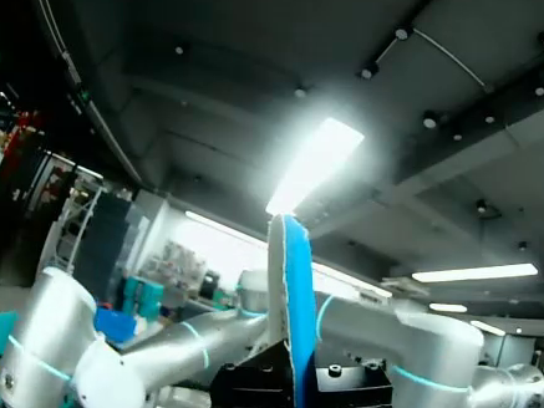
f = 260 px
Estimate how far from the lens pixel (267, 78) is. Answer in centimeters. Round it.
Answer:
238 centimeters
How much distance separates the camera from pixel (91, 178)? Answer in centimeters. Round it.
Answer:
416 centimeters
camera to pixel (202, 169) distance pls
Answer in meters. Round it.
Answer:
4.44 meters
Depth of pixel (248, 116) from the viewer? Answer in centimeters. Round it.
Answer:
290 centimeters
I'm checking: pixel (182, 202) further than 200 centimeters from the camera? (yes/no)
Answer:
yes
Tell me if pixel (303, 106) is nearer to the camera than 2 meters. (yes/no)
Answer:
no
